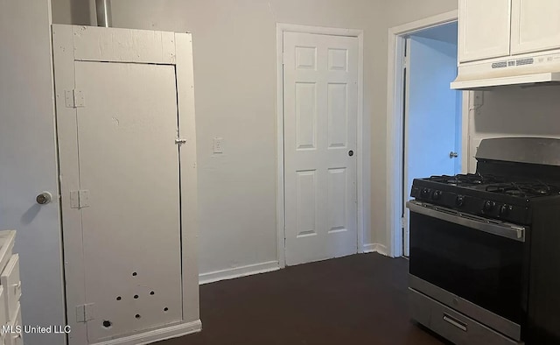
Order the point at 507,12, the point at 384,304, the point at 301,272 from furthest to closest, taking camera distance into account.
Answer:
the point at 301,272
the point at 384,304
the point at 507,12

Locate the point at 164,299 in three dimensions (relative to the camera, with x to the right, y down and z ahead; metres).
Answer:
(-0.70, 0.76, 2.82)

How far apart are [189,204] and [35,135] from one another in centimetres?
92

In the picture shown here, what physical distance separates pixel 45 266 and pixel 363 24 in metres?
3.20

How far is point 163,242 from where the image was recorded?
9.17 feet

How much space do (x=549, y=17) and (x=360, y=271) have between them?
7.83 feet

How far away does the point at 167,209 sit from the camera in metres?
2.79

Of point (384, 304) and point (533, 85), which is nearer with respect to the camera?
point (533, 85)

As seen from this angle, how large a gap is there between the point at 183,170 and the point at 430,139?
251 cm

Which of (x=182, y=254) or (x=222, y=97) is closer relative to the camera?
(x=182, y=254)

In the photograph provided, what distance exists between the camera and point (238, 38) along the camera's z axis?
12.1 ft

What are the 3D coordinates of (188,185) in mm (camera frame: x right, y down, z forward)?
(-554, 77, 2832)

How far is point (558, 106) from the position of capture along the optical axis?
268cm

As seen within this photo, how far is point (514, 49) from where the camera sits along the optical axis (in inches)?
98.1

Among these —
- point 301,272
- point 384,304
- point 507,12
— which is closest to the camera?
point 507,12

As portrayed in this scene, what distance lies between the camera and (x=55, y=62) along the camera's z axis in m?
2.44

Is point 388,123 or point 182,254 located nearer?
point 182,254

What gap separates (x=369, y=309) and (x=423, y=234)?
2.53 feet

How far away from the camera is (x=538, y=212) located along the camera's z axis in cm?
214

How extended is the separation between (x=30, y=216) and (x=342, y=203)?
264 centimetres

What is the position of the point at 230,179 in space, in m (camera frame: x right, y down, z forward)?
(-0.40, 0.06, 3.77)

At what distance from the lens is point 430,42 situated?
4.23m

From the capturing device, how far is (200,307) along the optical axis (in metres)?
3.26
